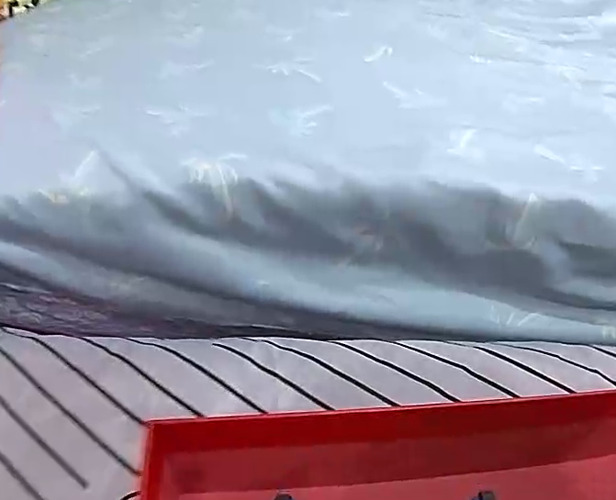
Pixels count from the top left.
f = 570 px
Operator: Tell me by how much the spot at pixel (x=180, y=274) is farther from the camera than the spot at pixel (x=306, y=361). I need it in millimetres. Return JSON.
Robot: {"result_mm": 79}
Operator: In this photo, does the spot at pixel (x=378, y=138) lie less than 800 millimeters from the point the shot was taken from? Return JSON.
Robot: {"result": true}
Operator: depth check: the spot at pixel (x=353, y=242) beyond the spot at pixel (x=519, y=412)? Return JSON.
Robot: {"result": true}
